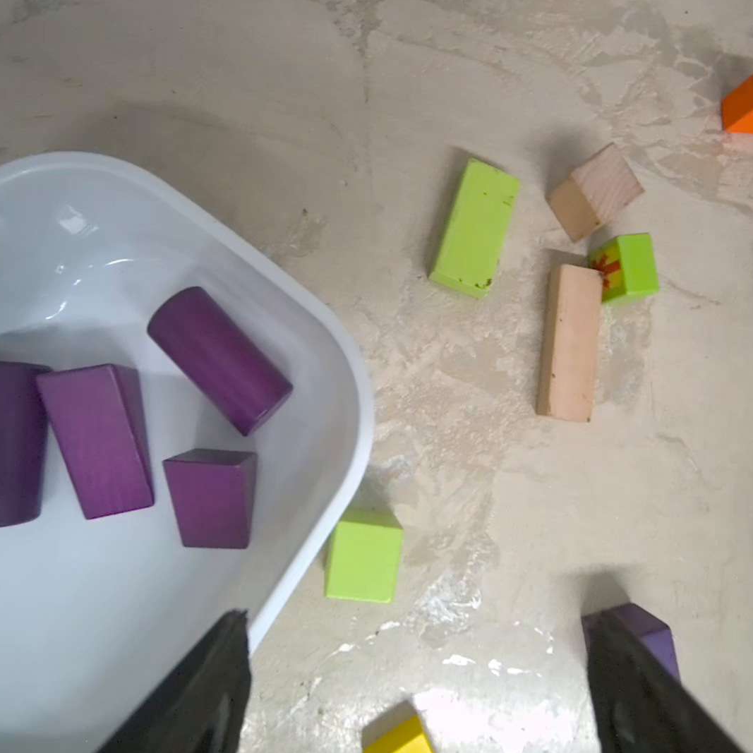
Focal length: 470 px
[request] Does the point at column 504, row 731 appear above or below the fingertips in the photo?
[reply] The point at column 504, row 731 appears below the fingertips in the photo.
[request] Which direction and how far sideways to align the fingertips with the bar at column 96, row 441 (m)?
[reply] Best guess: 0.134 meters to the left.
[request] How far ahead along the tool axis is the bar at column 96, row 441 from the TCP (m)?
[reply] Roughly 0.099 meters.
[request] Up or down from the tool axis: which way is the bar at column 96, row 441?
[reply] Shift down.
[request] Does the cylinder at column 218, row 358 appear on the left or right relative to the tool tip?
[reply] Left!
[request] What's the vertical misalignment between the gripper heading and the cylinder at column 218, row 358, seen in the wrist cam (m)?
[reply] Should be 0.002 meters up.
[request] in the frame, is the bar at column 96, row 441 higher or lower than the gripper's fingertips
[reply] The bar at column 96, row 441 is higher in the frame.
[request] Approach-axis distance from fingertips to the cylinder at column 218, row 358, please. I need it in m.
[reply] Approximately 0.112 meters.
